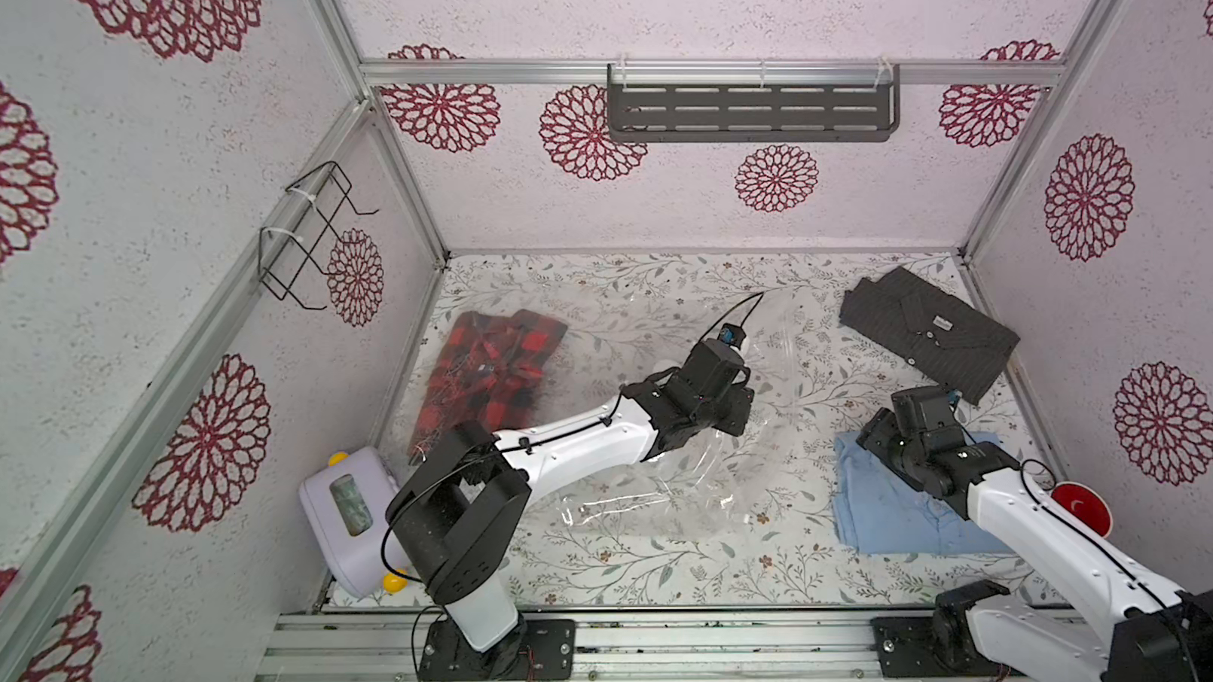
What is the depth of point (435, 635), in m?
0.764
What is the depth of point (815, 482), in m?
0.909
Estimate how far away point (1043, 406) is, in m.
1.039
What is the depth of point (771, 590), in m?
0.808
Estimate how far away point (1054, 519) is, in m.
0.521
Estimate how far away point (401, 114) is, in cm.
101.5
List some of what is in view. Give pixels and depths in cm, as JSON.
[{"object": "dark grey striped folded shirt", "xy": [918, 321], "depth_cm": 109.3}]
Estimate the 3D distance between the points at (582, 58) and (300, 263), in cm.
53.5
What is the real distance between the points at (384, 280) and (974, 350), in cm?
112.5
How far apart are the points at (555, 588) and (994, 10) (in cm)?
111.0
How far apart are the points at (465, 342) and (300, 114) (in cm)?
44.5
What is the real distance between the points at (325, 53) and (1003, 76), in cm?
111.0
